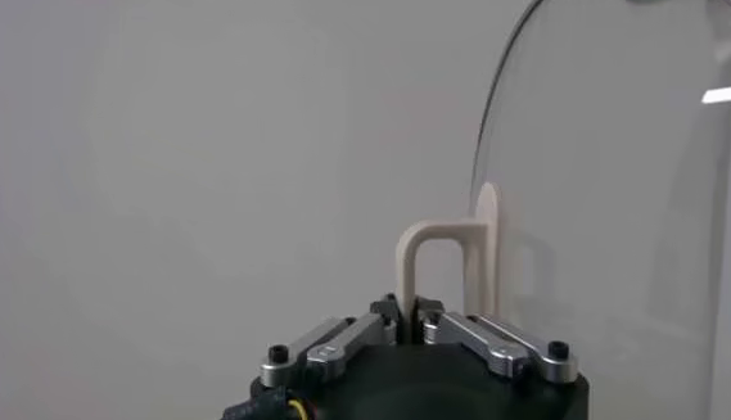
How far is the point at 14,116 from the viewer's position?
614 millimetres

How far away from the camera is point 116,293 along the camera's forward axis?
2.031 feet

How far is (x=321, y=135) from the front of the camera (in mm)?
559

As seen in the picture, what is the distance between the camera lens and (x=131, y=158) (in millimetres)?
597

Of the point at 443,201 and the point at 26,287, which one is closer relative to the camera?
the point at 443,201

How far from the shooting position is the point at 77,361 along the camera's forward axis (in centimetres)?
63.7

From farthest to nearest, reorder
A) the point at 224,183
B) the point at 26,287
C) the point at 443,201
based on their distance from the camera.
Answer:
the point at 26,287, the point at 224,183, the point at 443,201

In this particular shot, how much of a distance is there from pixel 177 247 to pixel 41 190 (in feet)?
0.718

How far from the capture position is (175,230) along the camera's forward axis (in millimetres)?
598

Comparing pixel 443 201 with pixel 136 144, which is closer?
pixel 443 201

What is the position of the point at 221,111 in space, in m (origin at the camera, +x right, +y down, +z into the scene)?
(-0.193, -0.133, 0.575)

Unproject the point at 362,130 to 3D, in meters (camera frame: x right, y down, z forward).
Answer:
(-0.003, -0.104, 0.550)

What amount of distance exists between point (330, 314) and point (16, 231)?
479 millimetres

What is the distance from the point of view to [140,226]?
0.605m

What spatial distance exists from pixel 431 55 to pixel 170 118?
361 mm

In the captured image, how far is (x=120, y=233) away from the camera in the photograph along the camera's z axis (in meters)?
0.610

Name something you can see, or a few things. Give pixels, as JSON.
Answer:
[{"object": "glass lid", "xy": [637, 224]}]

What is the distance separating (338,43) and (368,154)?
0.149m
